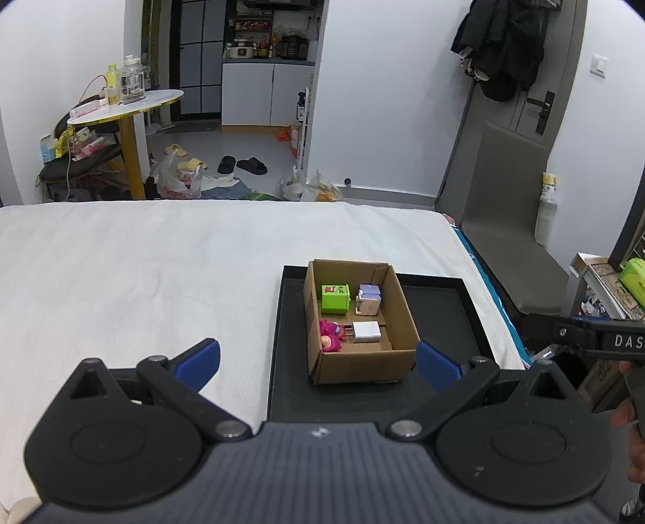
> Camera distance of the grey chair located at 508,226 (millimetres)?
about 972 mm
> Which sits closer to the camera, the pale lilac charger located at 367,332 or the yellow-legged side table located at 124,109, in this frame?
the pale lilac charger
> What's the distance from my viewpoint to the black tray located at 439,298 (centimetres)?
about 62.4 cm
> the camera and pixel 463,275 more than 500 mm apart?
yes
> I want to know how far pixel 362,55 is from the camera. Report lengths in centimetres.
about 126.4 cm
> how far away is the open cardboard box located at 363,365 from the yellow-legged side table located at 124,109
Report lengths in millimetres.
about 1189 mm
